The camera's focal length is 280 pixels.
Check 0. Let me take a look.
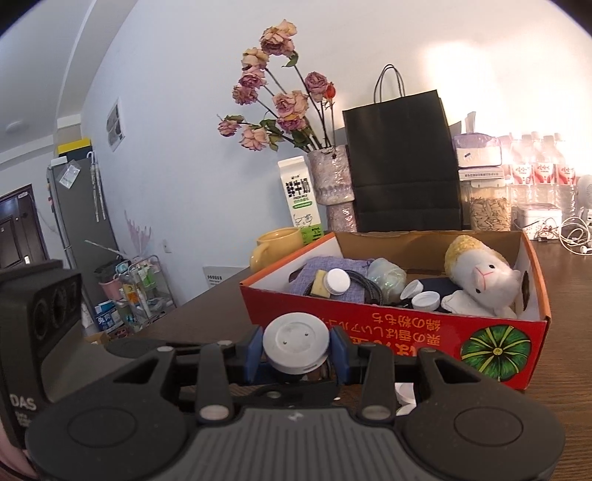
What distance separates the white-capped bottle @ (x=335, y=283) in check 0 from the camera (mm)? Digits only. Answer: 303
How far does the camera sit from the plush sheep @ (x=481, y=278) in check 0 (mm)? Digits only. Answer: 214
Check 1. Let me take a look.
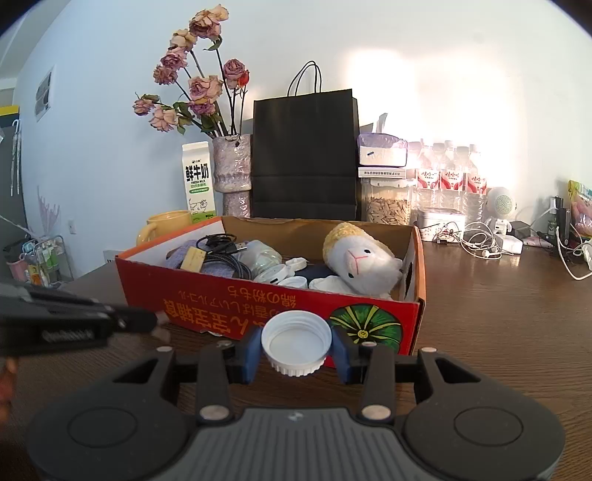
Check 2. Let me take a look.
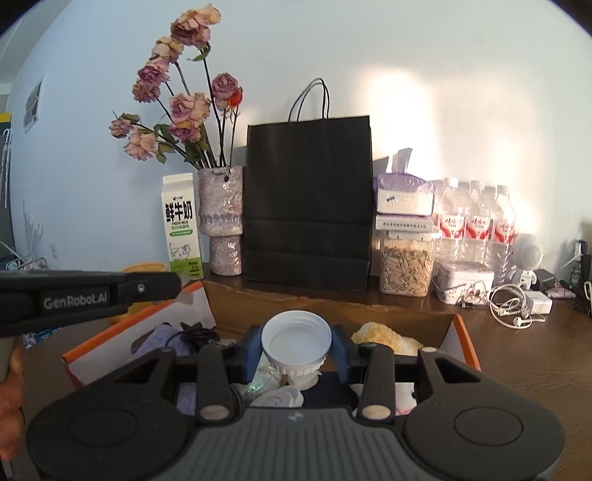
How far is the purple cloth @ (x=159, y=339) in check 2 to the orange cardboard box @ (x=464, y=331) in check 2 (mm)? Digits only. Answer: 295
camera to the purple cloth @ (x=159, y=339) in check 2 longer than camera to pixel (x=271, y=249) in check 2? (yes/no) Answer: no
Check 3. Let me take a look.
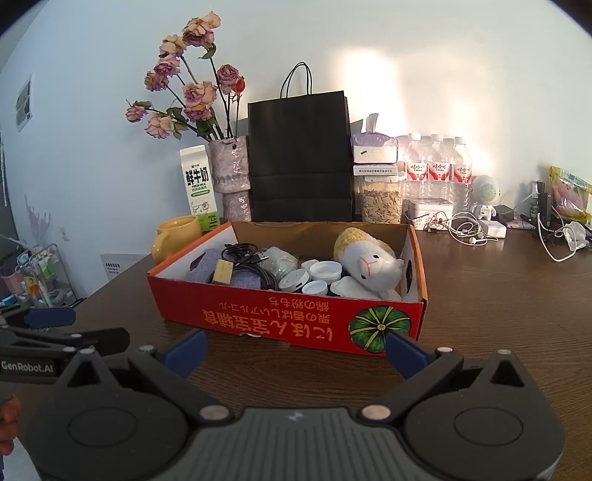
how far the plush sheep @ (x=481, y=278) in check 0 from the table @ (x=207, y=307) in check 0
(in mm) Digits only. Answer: 430
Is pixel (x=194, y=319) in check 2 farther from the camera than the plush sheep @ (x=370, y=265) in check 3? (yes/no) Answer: yes
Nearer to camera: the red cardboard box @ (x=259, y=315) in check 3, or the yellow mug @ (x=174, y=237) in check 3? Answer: red cardboard box
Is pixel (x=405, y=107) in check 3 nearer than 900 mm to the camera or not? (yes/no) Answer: yes
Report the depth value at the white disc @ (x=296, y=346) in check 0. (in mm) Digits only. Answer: 135
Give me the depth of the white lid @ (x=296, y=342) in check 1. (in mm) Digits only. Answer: 137
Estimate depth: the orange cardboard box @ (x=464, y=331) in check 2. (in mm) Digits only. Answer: 218
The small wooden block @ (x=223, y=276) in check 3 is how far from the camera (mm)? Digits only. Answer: 332
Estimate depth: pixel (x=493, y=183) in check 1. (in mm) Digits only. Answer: 536
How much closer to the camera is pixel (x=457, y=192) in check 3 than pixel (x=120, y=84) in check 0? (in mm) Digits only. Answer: 725
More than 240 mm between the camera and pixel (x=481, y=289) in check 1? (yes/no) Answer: yes
